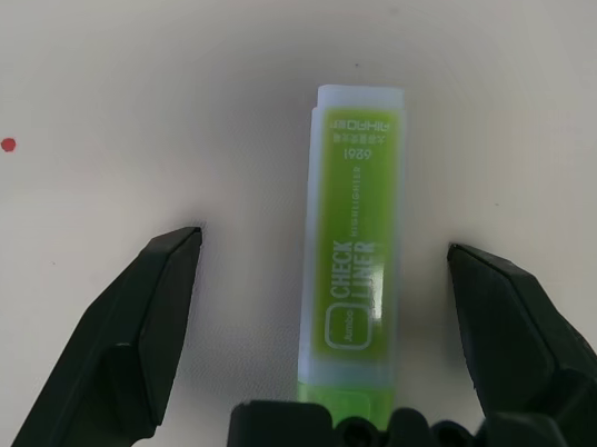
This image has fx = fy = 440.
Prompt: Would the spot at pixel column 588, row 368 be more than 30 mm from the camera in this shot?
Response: Yep

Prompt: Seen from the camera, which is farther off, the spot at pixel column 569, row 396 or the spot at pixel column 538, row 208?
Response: The spot at pixel column 538, row 208

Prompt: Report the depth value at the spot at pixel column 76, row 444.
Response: 64 mm

